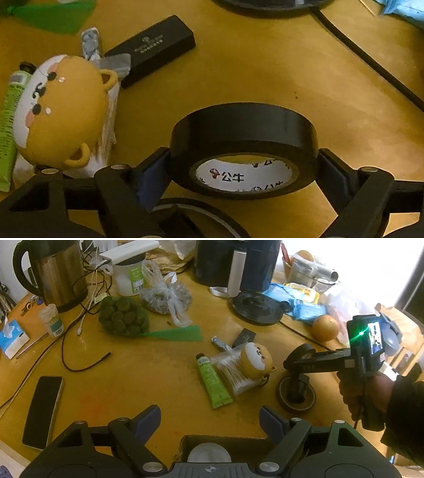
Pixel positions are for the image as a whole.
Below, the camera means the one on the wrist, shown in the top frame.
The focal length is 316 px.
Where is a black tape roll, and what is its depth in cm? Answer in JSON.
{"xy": [243, 135], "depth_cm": 10.9}
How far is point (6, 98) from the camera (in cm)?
20.0
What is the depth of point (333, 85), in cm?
22.0
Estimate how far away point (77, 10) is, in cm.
28.8
